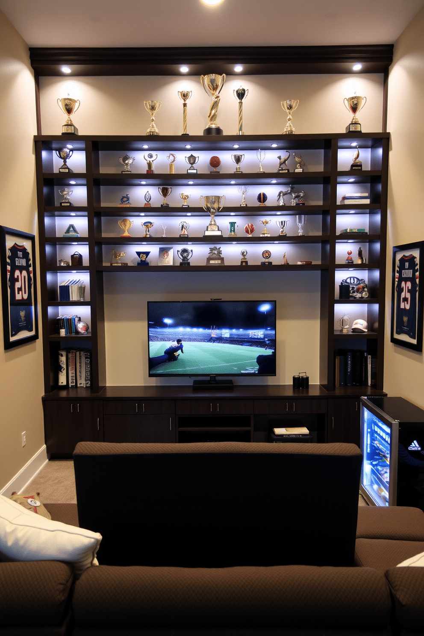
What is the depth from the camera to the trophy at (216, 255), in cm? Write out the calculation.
Edges: (215, 246), (215, 265)
Actual size across the view: about 17.4 cm
Size in pixels = 265 - 246 = 19 px
Focal length: about 430 px
Depth = focal length * actual size / size in pixels = 430 * 17.4 / 19 = 393.8 cm
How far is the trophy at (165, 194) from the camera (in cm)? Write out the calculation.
Edges: (164, 186), (164, 207)
Actual size across the view: about 19.3 cm
Size in pixels = 207 - 186 = 21 px
Depth = focal length * actual size / size in pixels = 430 * 19.3 / 21 = 395.2 cm
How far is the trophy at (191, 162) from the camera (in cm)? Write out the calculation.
Edges: (191, 153), (191, 173)
Actual size across the view: about 17.8 cm
Size in pixels = 173 - 153 = 20 px
Depth = focal length * actual size / size in pixels = 430 * 17.8 / 20 = 382.7 cm
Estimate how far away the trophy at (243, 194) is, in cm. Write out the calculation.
Edges: (243, 185), (243, 206)
Actual size across the view: about 19.4 cm
Size in pixels = 206 - 185 = 21 px
Depth = focal length * actual size / size in pixels = 430 * 19.4 / 21 = 397.2 cm
